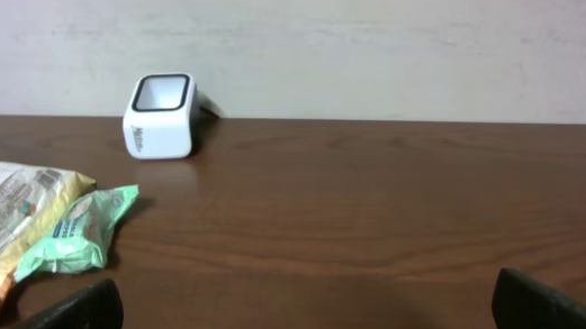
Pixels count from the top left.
Q: Would shifting the gripper slightly rightward, as seen by the camera, bring it nearer to the green packet at pixel (70, 250)?
A: no
Q: If the arm reached for the image centre instead of the green packet at pixel (70, 250), which way would it need to shift to reach the green packet at pixel (70, 250), left or right?
A: left
Q: For which would a laser rangefinder at the camera measure a shorter light flight time: the white barcode scanner or the green packet at pixel (70, 250)?
A: the green packet
Q: A card covers exactly one half of the image, right or left. Which half must it be if the white barcode scanner is hidden?
A: left
Q: Would it be incorrect to say the green packet at pixel (70, 250) sits farther from the lens than the white barcode scanner?
A: yes
Q: In top-left-origin pixel coordinates, is the y of the green packet at pixel (70, 250) minus the y of the white barcode scanner positive or negative?
A: positive
